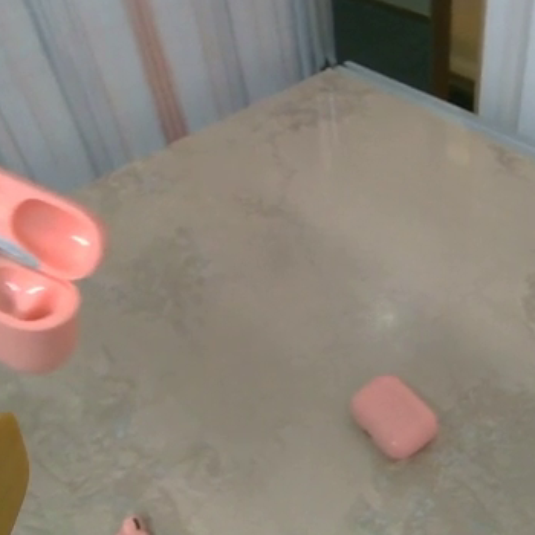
> Would a rightward sideways sweep of the gripper, in the camera's view, be the direction that could clip the lid?
No
> Is the lid closer to the right or left edge of the photo?
Left
